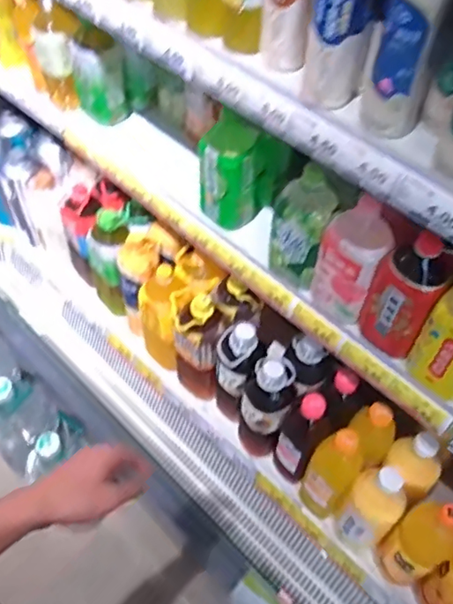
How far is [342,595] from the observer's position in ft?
3.634

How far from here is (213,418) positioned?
1.278 m

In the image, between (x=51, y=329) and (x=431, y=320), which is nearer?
(x=431, y=320)

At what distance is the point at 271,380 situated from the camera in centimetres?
99.5

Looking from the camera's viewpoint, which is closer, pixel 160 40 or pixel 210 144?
pixel 160 40

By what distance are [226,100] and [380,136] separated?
227 mm

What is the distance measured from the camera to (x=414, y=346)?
77.7cm

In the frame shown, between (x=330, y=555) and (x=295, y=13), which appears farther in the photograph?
(x=330, y=555)

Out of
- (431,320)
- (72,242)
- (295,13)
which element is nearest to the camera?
(295,13)

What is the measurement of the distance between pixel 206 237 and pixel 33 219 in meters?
0.630

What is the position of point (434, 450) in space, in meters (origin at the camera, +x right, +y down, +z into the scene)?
(0.357, 0.254, 0.946)

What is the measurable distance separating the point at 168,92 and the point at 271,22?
47.9cm

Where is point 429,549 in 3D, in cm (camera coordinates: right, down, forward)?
(33.1, 40.3, 90.0)

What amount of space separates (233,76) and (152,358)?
776 millimetres

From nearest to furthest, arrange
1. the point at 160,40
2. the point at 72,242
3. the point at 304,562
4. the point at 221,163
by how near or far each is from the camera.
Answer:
the point at 160,40 → the point at 221,163 → the point at 304,562 → the point at 72,242

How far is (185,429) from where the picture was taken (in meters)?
1.296

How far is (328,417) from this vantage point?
1024 mm

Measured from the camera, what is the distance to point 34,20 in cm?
109.1

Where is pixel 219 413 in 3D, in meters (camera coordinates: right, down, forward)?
(-0.017, 0.254, 1.265)

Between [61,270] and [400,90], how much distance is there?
1148mm

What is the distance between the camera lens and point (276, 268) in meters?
0.909

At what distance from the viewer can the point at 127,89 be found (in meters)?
1.169

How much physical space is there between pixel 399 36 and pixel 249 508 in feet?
3.250
